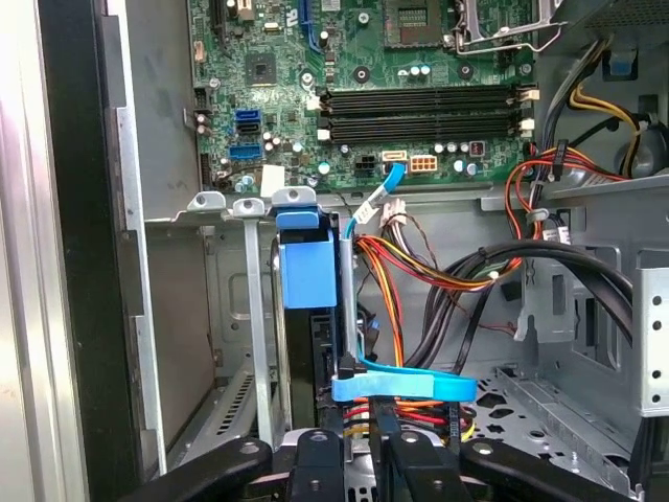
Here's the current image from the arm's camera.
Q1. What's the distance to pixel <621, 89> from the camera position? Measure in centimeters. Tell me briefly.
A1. Measured from the camera, pixel <621, 89> is 30.9 cm away.

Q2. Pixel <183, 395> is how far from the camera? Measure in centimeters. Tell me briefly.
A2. Measured from the camera, pixel <183, 395> is 23.9 cm away.

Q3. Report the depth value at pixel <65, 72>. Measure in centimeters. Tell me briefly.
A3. Along the camera's viewing axis, pixel <65, 72> is 14.1 cm out.

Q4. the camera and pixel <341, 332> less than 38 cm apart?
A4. Yes.

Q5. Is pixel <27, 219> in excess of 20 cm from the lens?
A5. No.

